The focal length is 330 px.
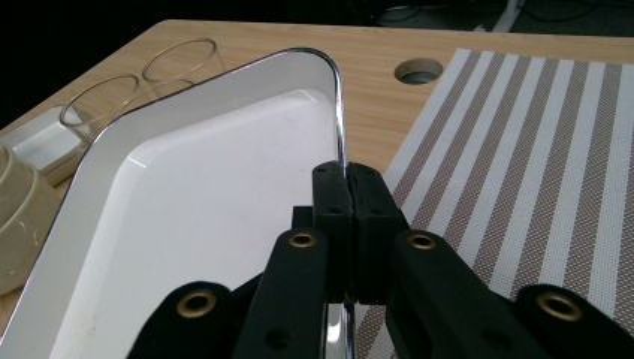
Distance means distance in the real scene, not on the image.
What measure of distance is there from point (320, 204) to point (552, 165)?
0.740ft

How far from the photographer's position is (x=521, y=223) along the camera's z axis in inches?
8.26

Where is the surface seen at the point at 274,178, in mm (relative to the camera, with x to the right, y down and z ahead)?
(-23, 0, 180)

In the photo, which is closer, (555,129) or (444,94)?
(555,129)

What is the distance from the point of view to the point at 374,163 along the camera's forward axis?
272 mm

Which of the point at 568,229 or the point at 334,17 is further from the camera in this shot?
the point at 334,17

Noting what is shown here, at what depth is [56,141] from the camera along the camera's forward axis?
41.4 centimetres

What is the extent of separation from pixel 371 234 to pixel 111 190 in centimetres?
21.2

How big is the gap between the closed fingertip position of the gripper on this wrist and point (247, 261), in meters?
0.073

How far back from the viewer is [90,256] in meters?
0.200

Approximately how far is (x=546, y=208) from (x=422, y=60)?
0.696 feet

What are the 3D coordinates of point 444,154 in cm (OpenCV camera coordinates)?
(10.3, -2.0, 26.1)

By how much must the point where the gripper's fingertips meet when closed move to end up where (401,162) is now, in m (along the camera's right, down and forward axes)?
(0.061, -0.021, 0.155)

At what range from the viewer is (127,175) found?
0.750ft

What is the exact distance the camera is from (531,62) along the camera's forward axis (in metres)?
0.309

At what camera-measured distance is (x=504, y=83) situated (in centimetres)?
29.9

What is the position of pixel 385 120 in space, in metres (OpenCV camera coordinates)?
(0.064, -0.055, 0.304)

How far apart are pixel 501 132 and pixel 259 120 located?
195mm

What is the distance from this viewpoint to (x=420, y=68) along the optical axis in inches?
14.33

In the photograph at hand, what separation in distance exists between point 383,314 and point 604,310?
11.4cm

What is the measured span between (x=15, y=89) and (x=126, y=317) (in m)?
0.747

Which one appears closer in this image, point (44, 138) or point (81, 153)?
point (81, 153)

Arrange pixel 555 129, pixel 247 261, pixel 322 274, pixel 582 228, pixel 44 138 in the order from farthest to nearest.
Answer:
pixel 44 138
pixel 555 129
pixel 582 228
pixel 247 261
pixel 322 274

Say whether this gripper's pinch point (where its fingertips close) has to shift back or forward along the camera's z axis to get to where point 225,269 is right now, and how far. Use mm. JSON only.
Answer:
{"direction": "forward", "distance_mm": 51}

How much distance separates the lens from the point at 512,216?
0.215 m

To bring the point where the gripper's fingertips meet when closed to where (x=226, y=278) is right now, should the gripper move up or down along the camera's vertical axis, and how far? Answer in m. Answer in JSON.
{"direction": "down", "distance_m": 0.042}

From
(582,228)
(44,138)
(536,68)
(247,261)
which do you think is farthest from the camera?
(44,138)
